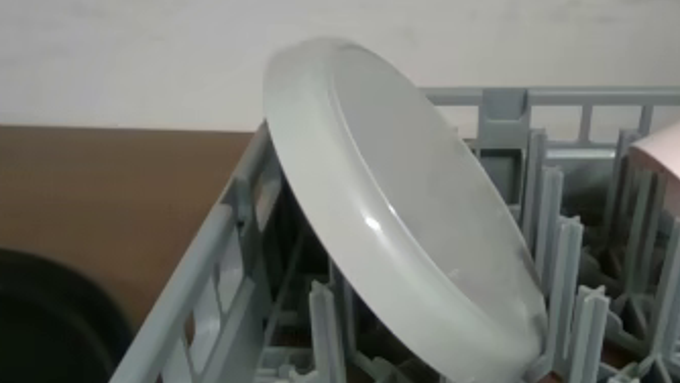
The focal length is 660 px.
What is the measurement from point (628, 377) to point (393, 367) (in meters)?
0.115

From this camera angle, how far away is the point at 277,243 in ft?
1.304

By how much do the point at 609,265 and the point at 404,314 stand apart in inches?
8.99

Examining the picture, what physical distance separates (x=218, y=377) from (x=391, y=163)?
4.55 inches

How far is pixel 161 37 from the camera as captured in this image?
0.639 m

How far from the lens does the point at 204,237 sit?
0.290 meters

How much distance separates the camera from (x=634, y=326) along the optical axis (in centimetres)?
35.1

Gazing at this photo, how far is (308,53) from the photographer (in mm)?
277

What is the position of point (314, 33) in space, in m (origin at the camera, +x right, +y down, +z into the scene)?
(-0.022, -0.143, 0.608)

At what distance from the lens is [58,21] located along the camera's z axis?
2.142 ft

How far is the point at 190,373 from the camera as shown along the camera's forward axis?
0.257 meters

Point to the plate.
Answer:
[404,212]

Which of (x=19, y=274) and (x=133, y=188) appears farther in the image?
(x=133, y=188)

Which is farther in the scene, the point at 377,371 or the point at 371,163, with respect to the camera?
the point at 377,371

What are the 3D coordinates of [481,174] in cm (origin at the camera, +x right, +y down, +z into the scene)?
(7.9, -0.9, 36.3)

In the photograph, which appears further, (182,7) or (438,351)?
(182,7)

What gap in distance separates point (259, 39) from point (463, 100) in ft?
0.794

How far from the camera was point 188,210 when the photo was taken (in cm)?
52.6
